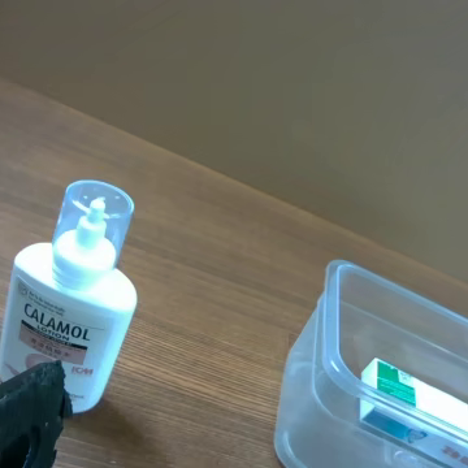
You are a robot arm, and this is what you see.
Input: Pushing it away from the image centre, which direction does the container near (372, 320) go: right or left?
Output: Right
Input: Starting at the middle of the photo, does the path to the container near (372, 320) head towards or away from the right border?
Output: Towards
